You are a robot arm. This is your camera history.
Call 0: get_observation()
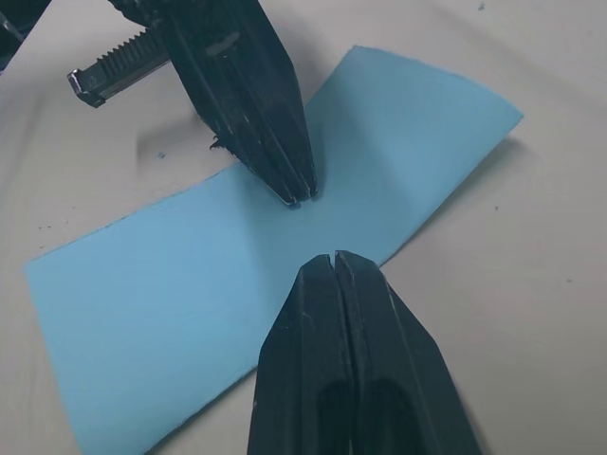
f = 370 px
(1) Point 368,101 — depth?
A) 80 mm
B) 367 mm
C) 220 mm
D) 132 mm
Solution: D
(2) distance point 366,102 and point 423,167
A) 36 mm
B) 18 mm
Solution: A
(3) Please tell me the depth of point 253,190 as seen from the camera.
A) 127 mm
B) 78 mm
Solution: A
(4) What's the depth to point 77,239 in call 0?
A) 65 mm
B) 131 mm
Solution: B
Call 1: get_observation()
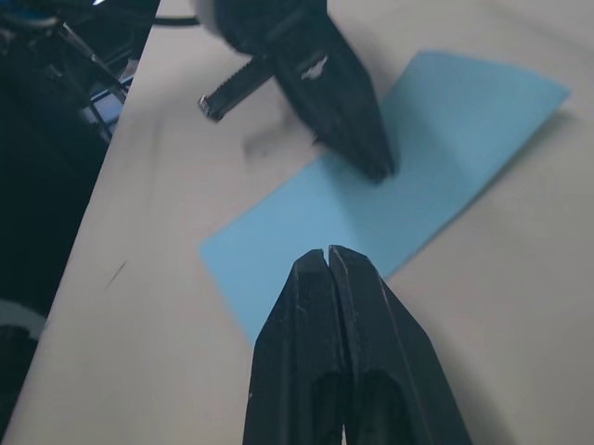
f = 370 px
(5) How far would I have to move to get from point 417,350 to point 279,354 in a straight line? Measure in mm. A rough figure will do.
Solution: 24 mm
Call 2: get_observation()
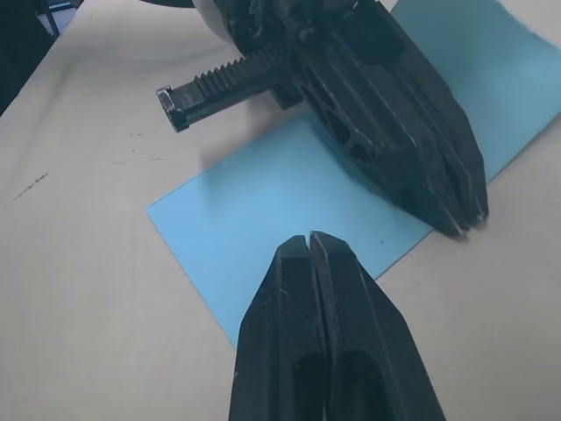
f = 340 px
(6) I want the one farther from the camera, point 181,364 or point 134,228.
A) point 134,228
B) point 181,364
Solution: A
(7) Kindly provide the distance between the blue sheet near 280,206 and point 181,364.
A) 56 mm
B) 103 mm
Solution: A
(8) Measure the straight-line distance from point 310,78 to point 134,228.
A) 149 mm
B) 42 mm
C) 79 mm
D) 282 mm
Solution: C
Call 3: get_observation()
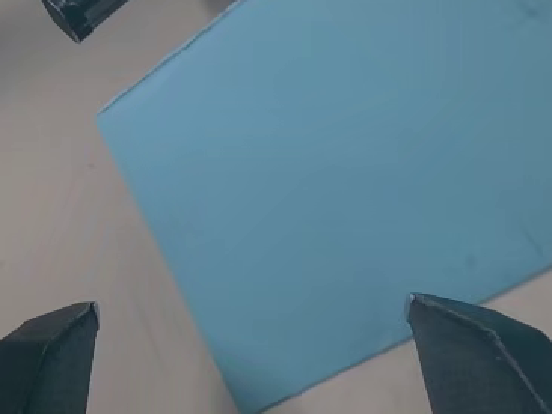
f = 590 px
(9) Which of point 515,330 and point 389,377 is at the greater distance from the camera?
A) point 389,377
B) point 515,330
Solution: A
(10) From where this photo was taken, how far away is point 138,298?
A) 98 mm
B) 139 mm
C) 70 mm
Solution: B
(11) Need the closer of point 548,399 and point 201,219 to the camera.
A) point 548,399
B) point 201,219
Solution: A
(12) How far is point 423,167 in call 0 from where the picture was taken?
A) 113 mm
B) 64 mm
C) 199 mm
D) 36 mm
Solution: A
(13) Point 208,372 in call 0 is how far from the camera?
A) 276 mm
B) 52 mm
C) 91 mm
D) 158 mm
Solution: C
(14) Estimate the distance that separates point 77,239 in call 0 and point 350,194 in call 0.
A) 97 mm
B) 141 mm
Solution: A
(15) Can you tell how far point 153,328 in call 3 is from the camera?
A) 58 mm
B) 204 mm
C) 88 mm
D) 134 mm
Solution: D
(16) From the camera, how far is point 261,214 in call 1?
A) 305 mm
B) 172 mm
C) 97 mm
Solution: B
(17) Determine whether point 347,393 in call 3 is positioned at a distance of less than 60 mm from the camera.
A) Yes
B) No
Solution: B
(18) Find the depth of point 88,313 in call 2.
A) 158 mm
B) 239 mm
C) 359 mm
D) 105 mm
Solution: D
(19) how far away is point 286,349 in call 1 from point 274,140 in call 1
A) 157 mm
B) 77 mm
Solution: A
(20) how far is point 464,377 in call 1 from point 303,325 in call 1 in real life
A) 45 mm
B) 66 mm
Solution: B
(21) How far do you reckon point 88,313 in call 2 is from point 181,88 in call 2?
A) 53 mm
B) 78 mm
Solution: B
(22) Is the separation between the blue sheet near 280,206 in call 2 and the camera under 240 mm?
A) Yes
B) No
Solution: A
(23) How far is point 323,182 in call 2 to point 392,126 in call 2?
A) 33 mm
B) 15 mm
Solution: A
